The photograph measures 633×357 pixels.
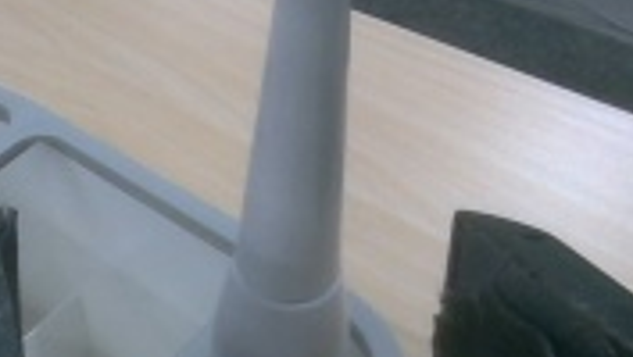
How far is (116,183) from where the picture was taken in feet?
0.611

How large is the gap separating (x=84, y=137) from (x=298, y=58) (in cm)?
11.5

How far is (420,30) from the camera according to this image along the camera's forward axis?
1556 mm

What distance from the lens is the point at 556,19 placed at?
1612 mm

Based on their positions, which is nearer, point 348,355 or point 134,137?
point 348,355

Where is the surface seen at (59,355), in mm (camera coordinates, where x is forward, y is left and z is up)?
(251, 87, -60)

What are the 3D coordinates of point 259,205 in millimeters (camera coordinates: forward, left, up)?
(103, 8, -4)

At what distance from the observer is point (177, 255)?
18.9 centimetres

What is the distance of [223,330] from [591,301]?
61 mm

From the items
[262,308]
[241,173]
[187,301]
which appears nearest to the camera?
[262,308]

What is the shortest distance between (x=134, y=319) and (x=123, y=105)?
0.543 feet

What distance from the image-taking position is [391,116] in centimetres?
37.8

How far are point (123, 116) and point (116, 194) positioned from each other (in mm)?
182

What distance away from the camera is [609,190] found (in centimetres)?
35.6

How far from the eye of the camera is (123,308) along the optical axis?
0.751 ft

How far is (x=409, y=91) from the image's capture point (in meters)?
0.392

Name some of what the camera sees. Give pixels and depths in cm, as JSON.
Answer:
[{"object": "white toothbrush", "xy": [291, 194], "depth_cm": 10.0}]

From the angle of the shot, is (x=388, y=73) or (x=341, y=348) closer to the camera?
(x=341, y=348)
